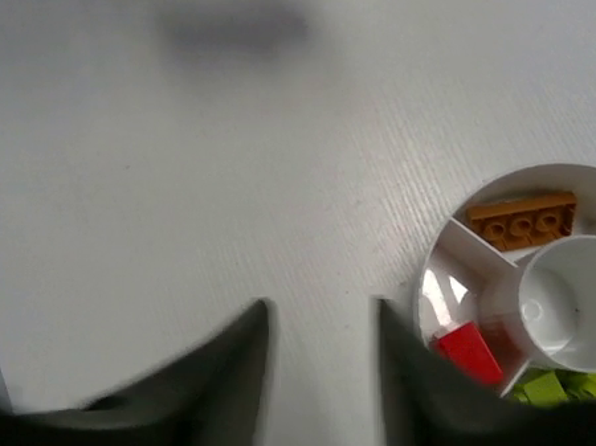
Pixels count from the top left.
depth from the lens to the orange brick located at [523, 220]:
294 mm.
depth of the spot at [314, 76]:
393 mm.
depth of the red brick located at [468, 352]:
249 mm.
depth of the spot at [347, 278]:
356 mm.
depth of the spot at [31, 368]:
377 mm.
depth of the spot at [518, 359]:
245 mm.
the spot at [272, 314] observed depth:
359 mm.
